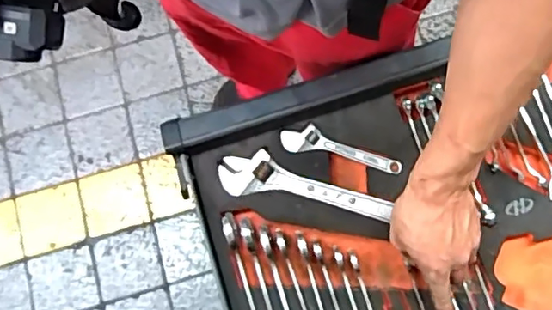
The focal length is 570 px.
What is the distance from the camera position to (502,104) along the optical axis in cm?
43.8

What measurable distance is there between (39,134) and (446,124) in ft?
4.184

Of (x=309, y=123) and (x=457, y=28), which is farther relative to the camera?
(x=309, y=123)

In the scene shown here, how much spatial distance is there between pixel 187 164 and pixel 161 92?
33.33 inches

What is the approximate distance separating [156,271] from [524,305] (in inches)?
39.00

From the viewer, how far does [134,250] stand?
1445 millimetres

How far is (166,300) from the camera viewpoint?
4.663 ft

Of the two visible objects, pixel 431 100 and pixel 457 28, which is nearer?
pixel 457 28

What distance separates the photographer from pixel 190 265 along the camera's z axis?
1.394 metres

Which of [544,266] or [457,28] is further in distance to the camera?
[544,266]

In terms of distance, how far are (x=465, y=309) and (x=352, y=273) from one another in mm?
135

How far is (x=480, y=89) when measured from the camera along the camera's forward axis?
1.426ft

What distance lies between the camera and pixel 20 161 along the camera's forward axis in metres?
1.512

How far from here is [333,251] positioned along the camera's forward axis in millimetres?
664

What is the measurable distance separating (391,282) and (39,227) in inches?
42.77

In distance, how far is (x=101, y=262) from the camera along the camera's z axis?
4.761 ft

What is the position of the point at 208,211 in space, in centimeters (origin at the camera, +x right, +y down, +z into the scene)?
(-7.4, 6.5, 67.5)

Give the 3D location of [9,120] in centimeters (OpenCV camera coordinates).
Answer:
(-66.2, -8.9, 153.6)

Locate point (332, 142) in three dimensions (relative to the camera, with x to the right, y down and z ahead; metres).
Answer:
(0.070, -0.016, 0.678)

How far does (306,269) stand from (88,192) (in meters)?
0.963

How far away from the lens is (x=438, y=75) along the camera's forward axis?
666 mm
